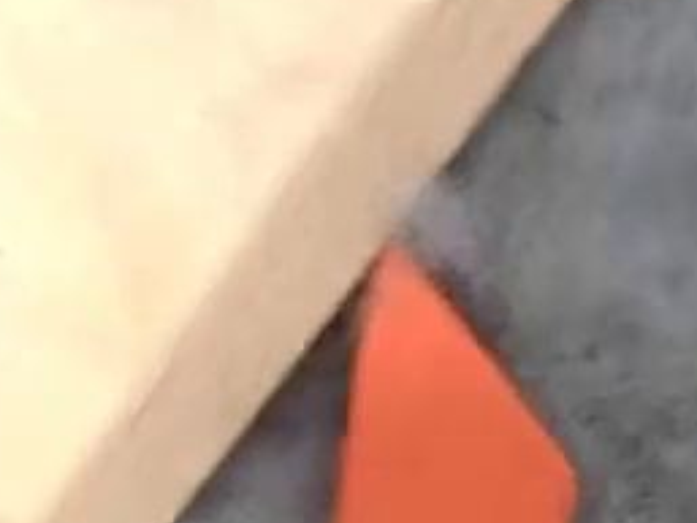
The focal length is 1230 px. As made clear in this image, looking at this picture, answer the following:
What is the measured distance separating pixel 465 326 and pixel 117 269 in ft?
0.12

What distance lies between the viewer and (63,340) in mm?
128

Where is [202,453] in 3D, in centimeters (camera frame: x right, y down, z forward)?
(-1.5, 2.0, 12.4)

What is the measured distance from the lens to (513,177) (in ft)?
0.43

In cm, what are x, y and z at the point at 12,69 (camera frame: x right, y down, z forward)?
(-3.3, -1.9, 12.1)

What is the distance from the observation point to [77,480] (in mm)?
131

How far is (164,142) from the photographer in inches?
4.87

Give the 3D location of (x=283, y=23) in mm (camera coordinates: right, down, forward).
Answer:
(-6, -23, 122)

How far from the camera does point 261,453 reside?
0.14m

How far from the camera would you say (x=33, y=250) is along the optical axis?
0.12m

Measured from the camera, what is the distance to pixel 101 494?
12.9cm

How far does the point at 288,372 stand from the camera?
13.4cm

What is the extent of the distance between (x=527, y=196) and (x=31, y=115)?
5.1cm

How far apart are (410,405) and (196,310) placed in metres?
0.02

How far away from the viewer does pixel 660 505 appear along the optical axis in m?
0.14

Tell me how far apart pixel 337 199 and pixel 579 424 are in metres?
0.04

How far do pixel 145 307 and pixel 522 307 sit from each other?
4.0cm

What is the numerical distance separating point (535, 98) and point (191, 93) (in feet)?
0.11
